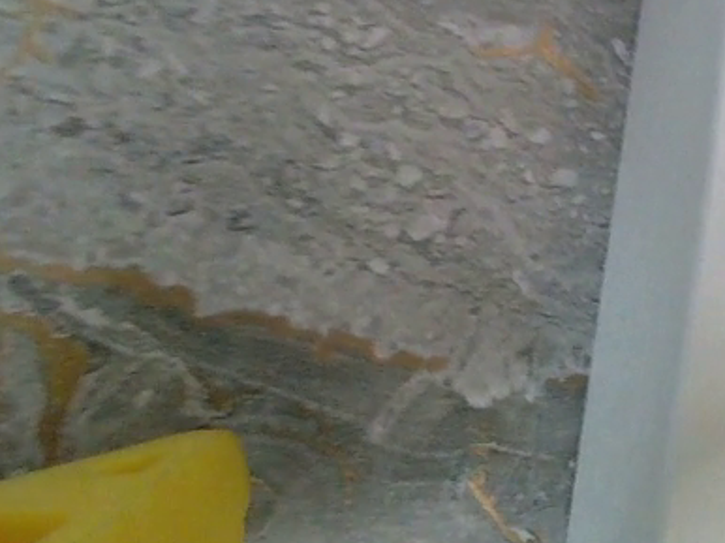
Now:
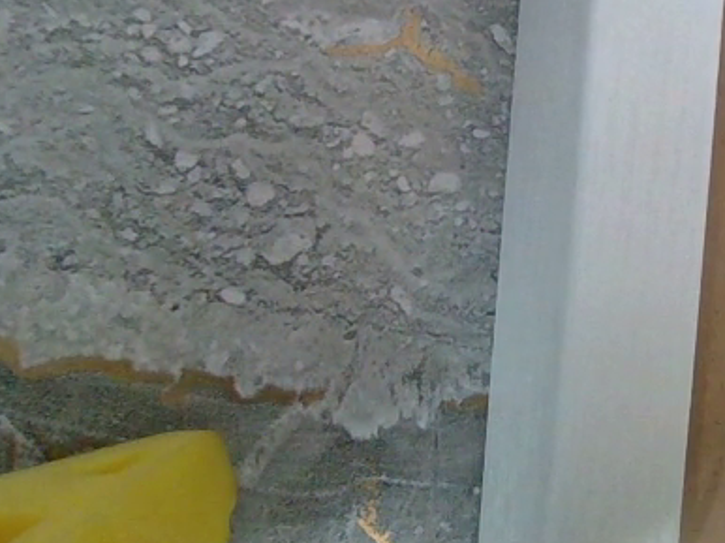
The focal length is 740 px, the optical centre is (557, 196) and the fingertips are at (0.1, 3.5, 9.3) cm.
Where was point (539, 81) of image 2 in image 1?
[661, 92]
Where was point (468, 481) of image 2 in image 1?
[565, 455]
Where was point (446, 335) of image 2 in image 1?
[555, 317]
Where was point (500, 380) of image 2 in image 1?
[607, 360]
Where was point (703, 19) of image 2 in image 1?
out of view
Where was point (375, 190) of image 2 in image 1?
[505, 180]
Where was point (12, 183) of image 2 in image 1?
[204, 149]
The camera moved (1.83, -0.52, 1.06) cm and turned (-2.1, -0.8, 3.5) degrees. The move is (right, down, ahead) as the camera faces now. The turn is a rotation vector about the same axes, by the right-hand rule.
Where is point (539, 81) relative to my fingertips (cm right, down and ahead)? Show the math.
Same point in image 1: (661, 92)
Lens distortion: small
With the camera's turn undone = (661, 92) rotated by (2.1, 0.8, -3.5) degrees = (665, 57)
Parallax in x = 665 - 539 = 126 px
Pixels from centre = 665 - 557 = 108 px
Depth = (focal length * move right - pixels from centre * move ahead) / parallax = (740 * 1.83 - 108 * 1.06) / 126 = (1354.2 - 114.48) / 126 = 1239.72 / 126 = 9.8 cm
Right of the camera = (x - centre x) * depth / focal length = (539 - 557) * 9.8 / 740 = -0.2 cm
Down from the camera = (y - centre y) * depth / focal length = (81 - 196) * 9.8 / 740 = -1.5 cm
Offset = (right, down, depth) - fingertips = (-0.2, -1.5, 9.8) - (0.1, 3.5, 9.3) = (-0.3, -5.0, 0.5) cm
If I closed now, would that point be between the fingertips? no
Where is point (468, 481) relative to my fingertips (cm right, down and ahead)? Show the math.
Same point in image 1: (565, 455)
Lens distortion: small
With the camera's turn undone = (565, 455) rotated by (2.1, 0.8, -3.5) degrees = (590, 424)
Parallax in x = 590 - 468 = 122 px
Pixels from centre = 590 - 557 = 33 px
Depth = (focal length * move right - pixels from centre * move ahead) / parallax = (740 * 1.83 - 33 * 1.06) / 122 = (1354.2 - 34.98) / 122 = 1319.22 / 122 = 10.8 cm
Right of the camera = (x - centre x) * depth / focal length = (468 - 557) * 10.8 / 740 = -1.3 cm
Down from the camera = (y - centre y) * depth / focal length = (481 - 196) * 10.8 / 740 = 4.2 cm
Offset = (right, down, depth) - fingertips = (-1.3, 4.2, 10.8) - (0.1, 3.5, 9.3) = (-1.4, 0.7, 1.5) cm
If I closed now, would that point be between the fingertips? maybe
